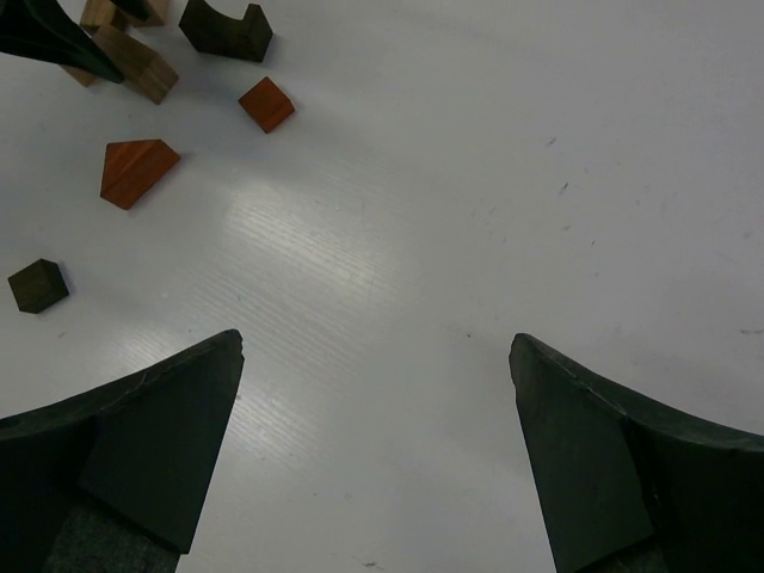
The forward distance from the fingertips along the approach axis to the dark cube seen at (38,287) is 5.2 inches.
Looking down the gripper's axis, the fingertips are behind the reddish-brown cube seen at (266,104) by 9.6 inches.
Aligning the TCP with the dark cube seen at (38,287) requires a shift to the left.
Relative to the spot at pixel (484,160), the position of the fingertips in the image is lower.
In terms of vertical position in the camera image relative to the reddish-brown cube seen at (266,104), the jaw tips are further down.
